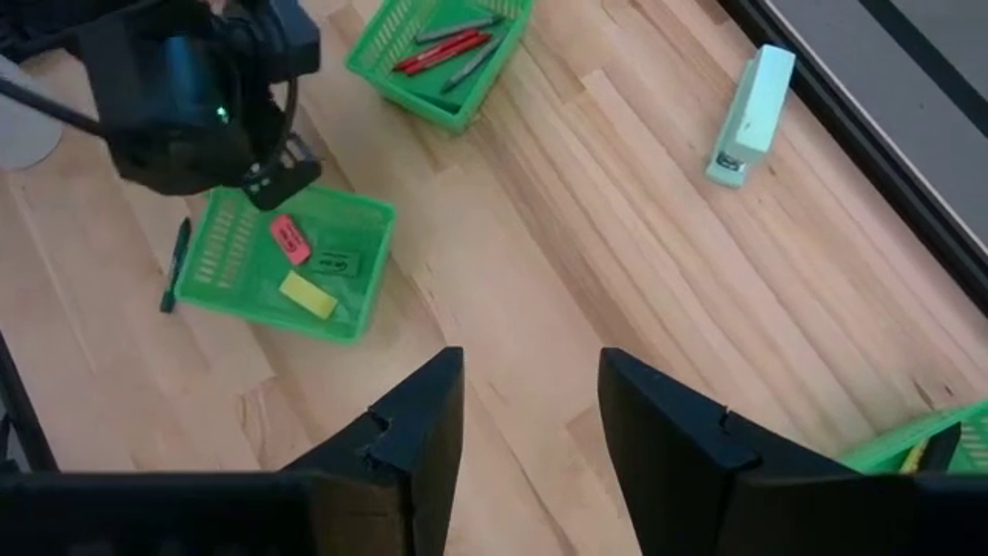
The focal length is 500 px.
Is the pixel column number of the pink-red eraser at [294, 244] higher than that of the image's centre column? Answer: no
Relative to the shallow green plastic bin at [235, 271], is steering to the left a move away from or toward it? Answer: toward
